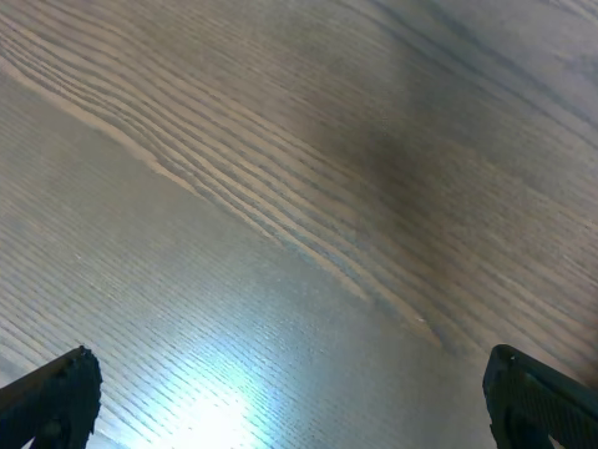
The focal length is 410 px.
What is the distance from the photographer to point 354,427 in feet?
0.970

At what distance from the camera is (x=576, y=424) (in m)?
0.065

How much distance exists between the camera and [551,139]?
0.323 m

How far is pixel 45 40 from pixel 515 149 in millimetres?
397

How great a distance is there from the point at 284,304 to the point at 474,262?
147 millimetres

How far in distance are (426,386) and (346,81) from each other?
24.2 centimetres

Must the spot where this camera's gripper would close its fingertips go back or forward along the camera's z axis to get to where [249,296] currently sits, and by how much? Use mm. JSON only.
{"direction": "forward", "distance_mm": 212}

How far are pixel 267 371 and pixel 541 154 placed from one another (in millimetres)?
270

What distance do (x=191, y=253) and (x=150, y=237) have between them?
3.5cm

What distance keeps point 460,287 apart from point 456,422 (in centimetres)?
9.7

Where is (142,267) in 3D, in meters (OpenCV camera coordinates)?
(-0.122, 0.033, 0.309)

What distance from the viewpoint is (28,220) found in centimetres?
31.4

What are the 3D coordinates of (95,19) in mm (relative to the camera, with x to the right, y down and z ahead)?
(-174, -174, 335)

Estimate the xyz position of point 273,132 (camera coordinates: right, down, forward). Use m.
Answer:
(-0.021, -0.073, 0.323)

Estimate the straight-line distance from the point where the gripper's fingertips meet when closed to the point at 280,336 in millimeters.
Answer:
214

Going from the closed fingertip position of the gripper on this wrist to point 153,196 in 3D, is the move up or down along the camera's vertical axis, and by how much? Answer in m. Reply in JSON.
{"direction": "up", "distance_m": 0.056}

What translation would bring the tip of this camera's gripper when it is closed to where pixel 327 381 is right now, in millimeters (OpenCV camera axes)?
(25, 82, 204)

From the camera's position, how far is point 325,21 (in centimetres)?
33.5

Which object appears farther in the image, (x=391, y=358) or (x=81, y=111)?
(x=81, y=111)

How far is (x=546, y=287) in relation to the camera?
12.16 inches

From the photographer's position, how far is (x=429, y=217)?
31.5 cm

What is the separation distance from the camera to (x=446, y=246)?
1.024 ft

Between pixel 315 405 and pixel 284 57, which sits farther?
pixel 284 57

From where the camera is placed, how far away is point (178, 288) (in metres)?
0.307
